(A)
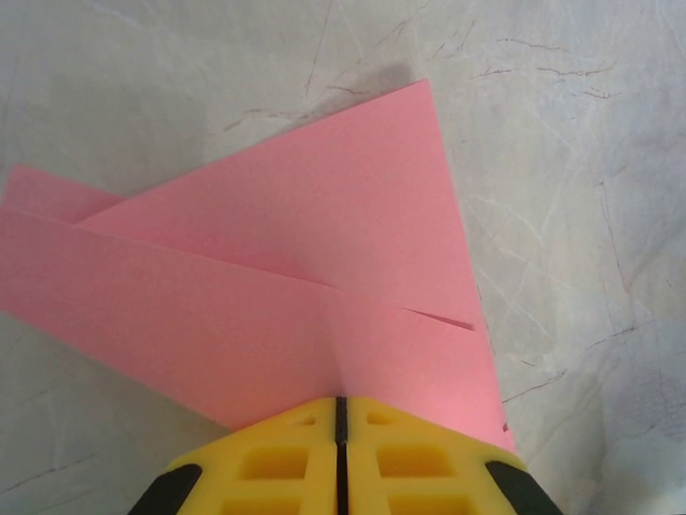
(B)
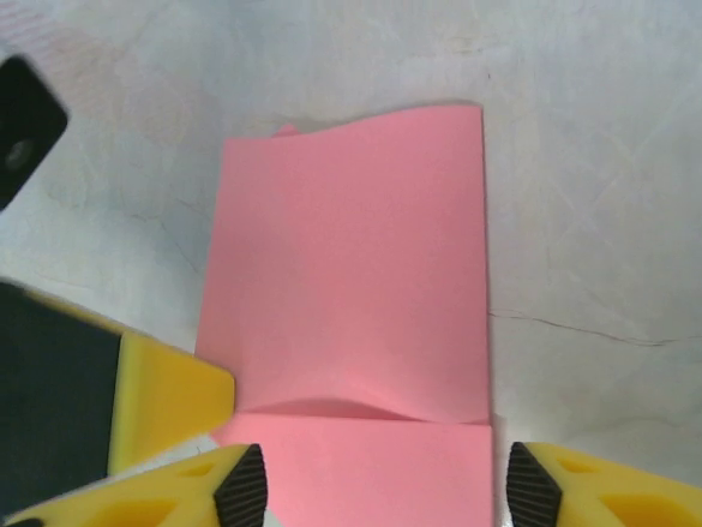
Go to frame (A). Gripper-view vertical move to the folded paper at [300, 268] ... up
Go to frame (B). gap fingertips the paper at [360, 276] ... 3 inches
